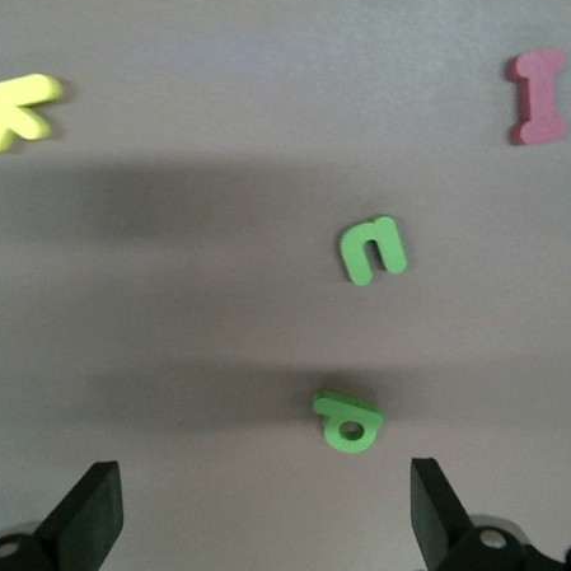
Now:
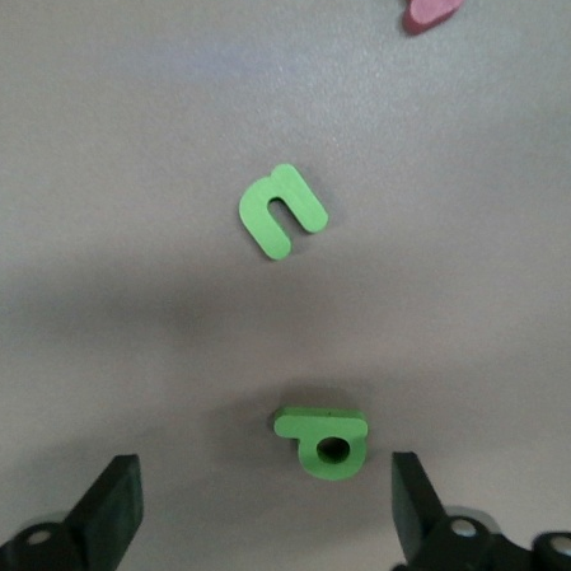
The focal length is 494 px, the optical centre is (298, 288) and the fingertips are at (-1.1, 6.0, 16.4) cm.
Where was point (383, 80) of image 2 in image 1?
[481, 173]
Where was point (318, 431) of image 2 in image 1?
[345, 415]
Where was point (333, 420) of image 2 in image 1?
[357, 410]
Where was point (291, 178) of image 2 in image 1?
[389, 229]
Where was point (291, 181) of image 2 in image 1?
[388, 231]
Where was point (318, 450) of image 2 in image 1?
[340, 428]
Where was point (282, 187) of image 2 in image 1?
[380, 234]
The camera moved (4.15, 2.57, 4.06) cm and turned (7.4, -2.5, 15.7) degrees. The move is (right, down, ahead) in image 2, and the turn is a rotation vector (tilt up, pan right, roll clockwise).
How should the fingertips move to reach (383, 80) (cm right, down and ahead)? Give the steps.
In image 1: (481, 173)
Lens distortion: small
Corrected for the turn = (481, 173) rotated by (-7.4, 2.5, -15.7) degrees = (471, 189)
Shift in y = 189 − 80 = 109 px
Pixels from centre = 189 − 288 = -99 px
Depth = (focal length × move down − pixels from centre × move ahead) ÷ shift = (494 × 2.57 − (-99) × 4.06) ÷ 109 = (1269.58 − (-401.94)) ÷ 109 = 1671.52 ÷ 109 = 15.3 cm
Right of the camera = (x − centre x) × depth ÷ focal length = (383 − 298) × 15.3 ÷ 494 = 2.6 cm
Down from the camera = (y − centre y) × depth ÷ focal length = (80 − 288) × 15.3 ÷ 494 = -6.4 cm
From the fingertips = (right, down, depth) − fingertips = (2.6, -6.4, 15.3) − (-1.1, 6.0, 16.4) = (3.7, -12.4, -1.1) cm
Between the fingers? no
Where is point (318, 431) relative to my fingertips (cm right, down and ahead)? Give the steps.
In image 1: (345, 415)
Lens distortion: small
Corrected for the turn = (345, 415) rotated by (-7.4, 2.5, -15.7) degrees = (412, 464)
Shift in x = 412 − 318 = 94 px
Pixels from centre = 412 − 298 = 114 px
Depth = (focal length × move right − pixels from centre × move ahead) ÷ shift = (494 × 4.15 − 114 × 4.06) ÷ 94 = (2050.1 − 462.84) ÷ 94 = 1587.26 ÷ 94 = 16.9 cm
Right of the camera = (x − centre x) × depth ÷ focal length = (318 − 298) × 16.9 ÷ 494 = 0.7 cm
Down from the camera = (y − centre y) × depth ÷ focal length = (431 − 288) × 16.9 ÷ 494 = 4.9 cm
From the fingertips = (right, down, depth) − fingertips = (0.7, 4.9, 16.9) − (-1.1, 6.0, 16.4) = (1.8, -1.1, 0.5) cm
Between the fingers? maybe
